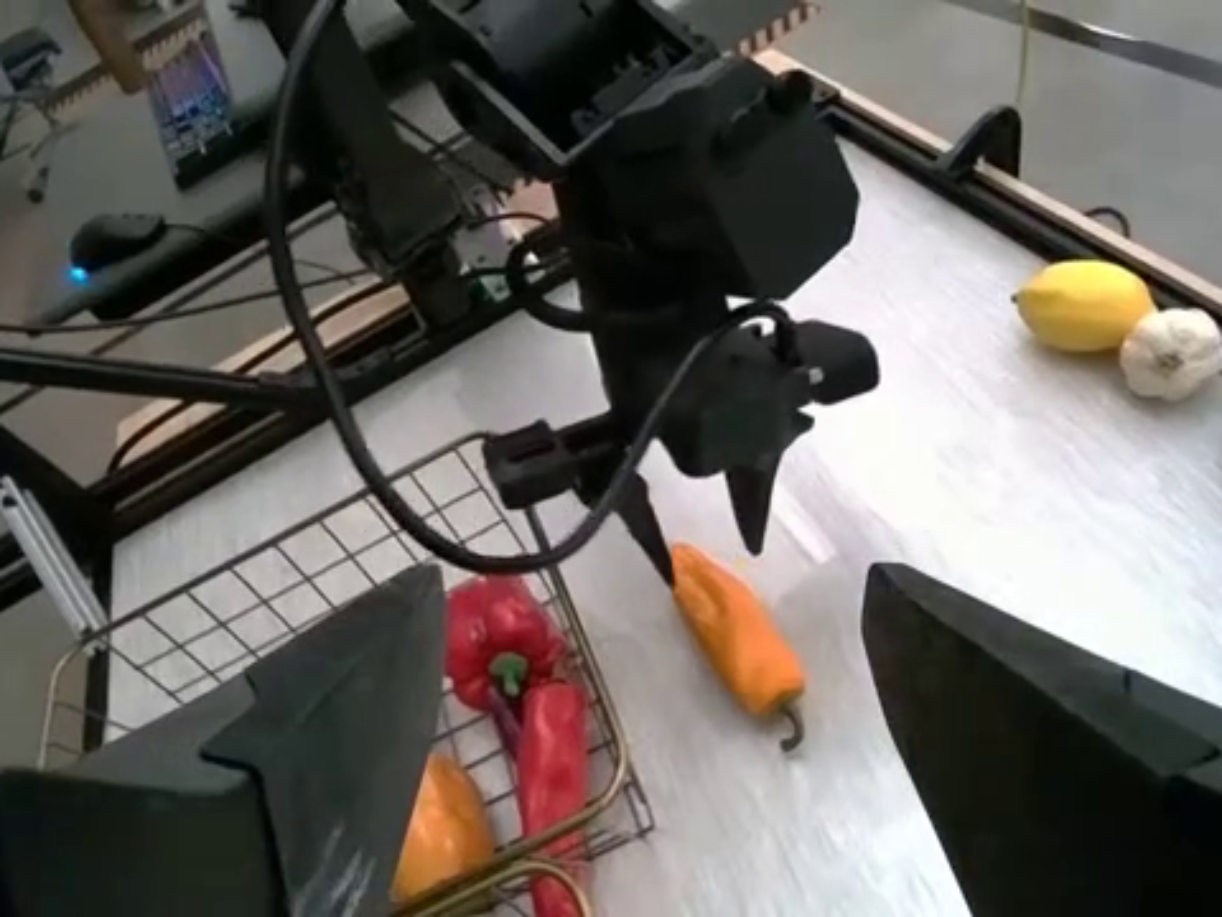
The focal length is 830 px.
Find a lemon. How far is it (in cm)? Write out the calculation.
Position in the image: (1083, 301)
Edge pixels: (1049, 269), (1121, 341)
Size in the image = sqrt((1121 - 1049)^2 + (341 - 269)^2) = 102 px
Physical size: about 5.8 cm
Distance = focal length * physical size / size in the image = 830 * 5.8 / 102 = 47.2 cm
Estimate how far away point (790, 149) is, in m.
0.277
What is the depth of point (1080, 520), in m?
0.440
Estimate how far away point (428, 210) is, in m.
0.635
